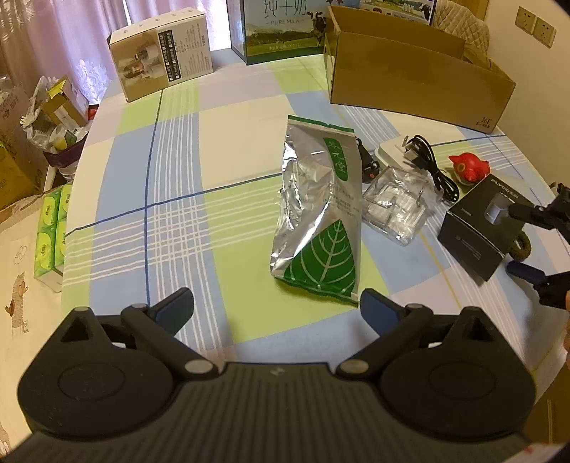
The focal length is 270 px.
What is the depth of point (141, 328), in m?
0.075
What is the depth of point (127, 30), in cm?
34.1
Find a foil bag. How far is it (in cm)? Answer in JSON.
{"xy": [317, 220], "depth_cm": 21.7}
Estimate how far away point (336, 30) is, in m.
0.289
